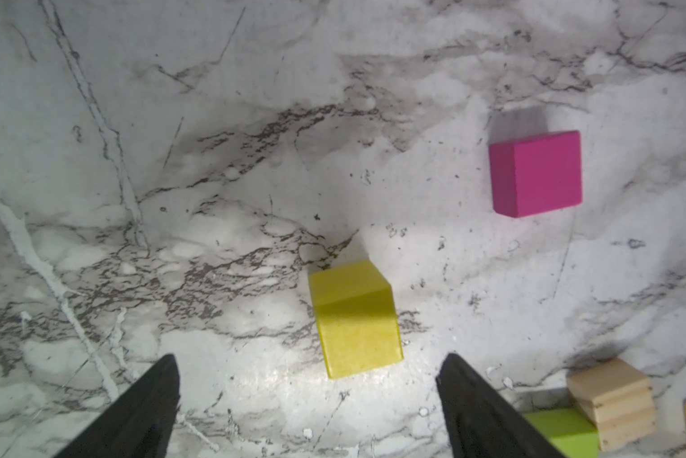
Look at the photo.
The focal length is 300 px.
Suppose the yellow cube located at x=350, y=291 leans over sideways onto the magenta cube located at x=535, y=166. Which side of the yellow cube located at x=350, y=291 should be propped, left or right, camera's view?
right
If columns are counted from the image's left edge, is the magenta cube located at x=535, y=166's column number minus the yellow cube located at x=350, y=291's negative or positive?
positive
If the robot must leave behind whichever item appears nearer the top of the photo, which of the yellow cube located at x=350, y=291 or the magenta cube located at x=535, y=166 does it take?
the yellow cube
If a printer prints this photo starting from its top edge, which of the magenta cube located at x=535, y=166 or the yellow cube located at x=350, y=291 gets printed first?
the magenta cube
